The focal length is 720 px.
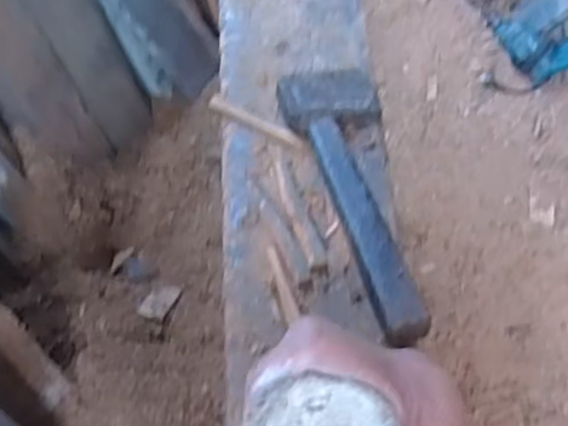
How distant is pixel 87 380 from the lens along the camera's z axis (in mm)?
1128

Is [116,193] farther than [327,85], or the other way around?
[116,193]

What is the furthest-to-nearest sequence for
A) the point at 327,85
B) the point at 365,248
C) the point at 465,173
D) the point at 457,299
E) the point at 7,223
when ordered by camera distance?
the point at 465,173 → the point at 457,299 → the point at 7,223 → the point at 327,85 → the point at 365,248

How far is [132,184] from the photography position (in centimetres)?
138.5

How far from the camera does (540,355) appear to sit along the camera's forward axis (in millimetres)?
1289

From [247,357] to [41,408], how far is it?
507 mm

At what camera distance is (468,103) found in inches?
62.15

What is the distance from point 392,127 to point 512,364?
21.65 inches

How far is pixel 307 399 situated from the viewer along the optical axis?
22.5cm

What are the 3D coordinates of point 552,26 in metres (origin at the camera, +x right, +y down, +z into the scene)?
(0.602, -0.419, 1.604)

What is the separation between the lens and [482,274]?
4.532 ft

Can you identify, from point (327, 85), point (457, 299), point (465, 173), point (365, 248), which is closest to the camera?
point (365, 248)

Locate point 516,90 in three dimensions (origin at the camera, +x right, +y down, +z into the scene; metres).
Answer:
(0.516, -0.273, 1.591)

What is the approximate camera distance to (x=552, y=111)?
5.156 feet

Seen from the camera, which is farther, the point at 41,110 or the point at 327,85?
the point at 41,110

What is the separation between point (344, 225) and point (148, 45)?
84.9 centimetres

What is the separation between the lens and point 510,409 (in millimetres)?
1243

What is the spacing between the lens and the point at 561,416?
123.1cm

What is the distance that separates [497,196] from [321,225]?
82.8cm

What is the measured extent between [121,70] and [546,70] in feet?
3.010

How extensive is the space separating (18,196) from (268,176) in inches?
23.49

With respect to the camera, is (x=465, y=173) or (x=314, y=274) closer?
(x=314, y=274)

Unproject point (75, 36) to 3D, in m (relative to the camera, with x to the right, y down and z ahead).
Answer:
(-0.368, -0.311, 1.283)
